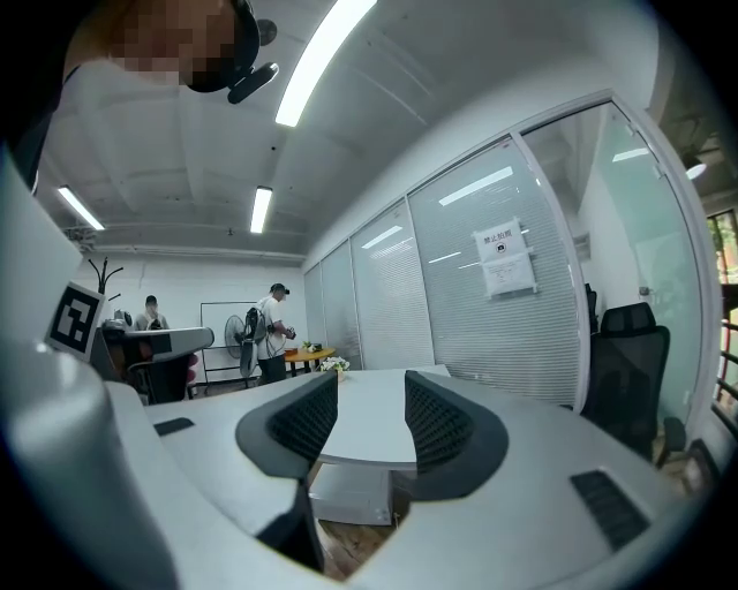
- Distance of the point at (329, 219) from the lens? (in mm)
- ~3128 mm
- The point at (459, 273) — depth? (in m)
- ~1.276 m
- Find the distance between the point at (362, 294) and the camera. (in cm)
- ~232.4 cm
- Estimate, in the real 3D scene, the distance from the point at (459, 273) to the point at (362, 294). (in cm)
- ~133.3 cm
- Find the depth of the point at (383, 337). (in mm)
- ~2002 mm
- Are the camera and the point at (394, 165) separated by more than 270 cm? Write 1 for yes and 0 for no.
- 0
